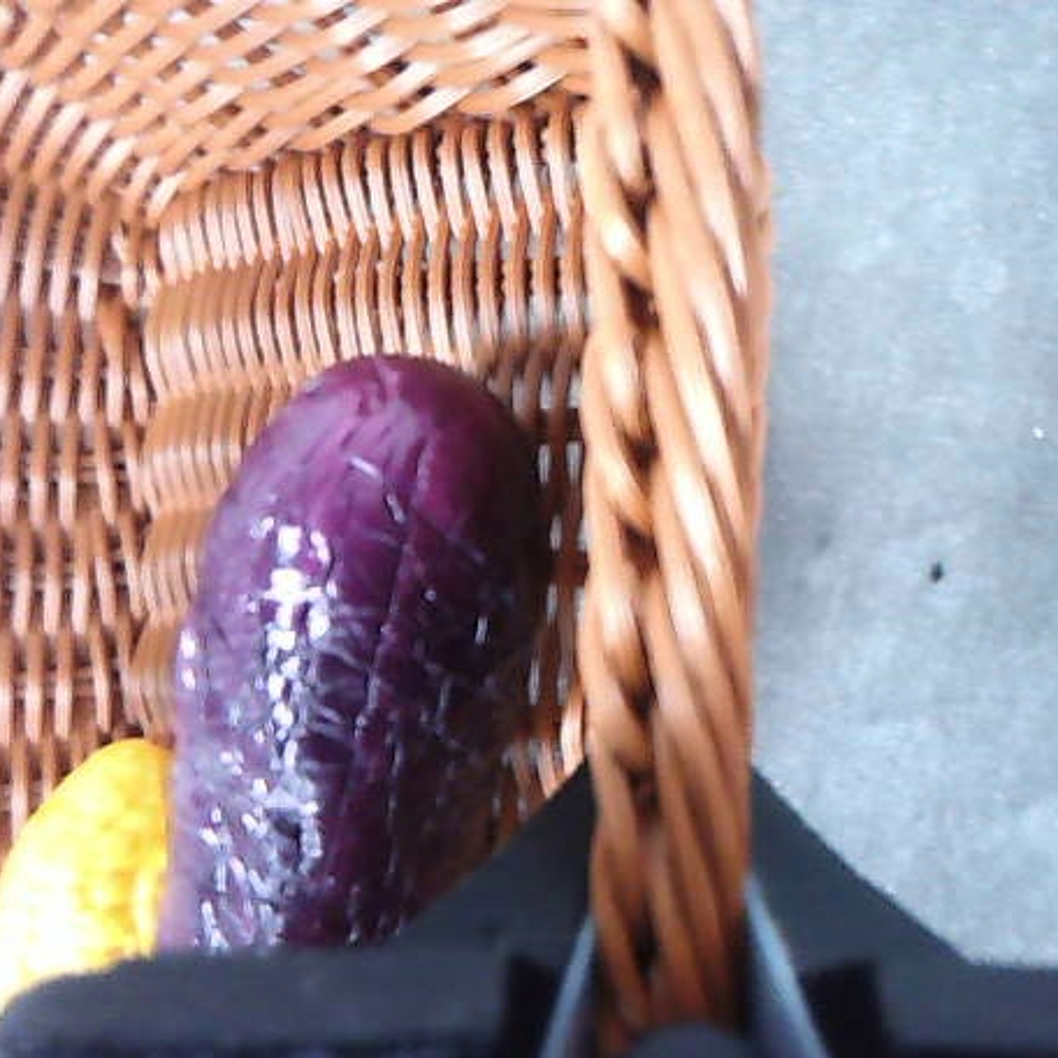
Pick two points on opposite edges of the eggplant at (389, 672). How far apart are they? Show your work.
Physical size ≈ 4.8 cm
Edge pixels: (182, 631), (524, 699)
Size in the image = √((524 - 182)² + (699 - 631)²) = 349 px
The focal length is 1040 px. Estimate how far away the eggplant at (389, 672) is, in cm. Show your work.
Distance = focal length × physical size / size in the image = 1040 × 4.8 / 349 = 14.3 cm
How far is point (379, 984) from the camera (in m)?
0.056
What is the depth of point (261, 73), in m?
0.195
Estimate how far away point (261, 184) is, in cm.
21.4
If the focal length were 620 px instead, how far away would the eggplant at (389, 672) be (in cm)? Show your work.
Distance = focal length × physical size / size in the image = 620 × 4.8 / 349 = 8.5 cm
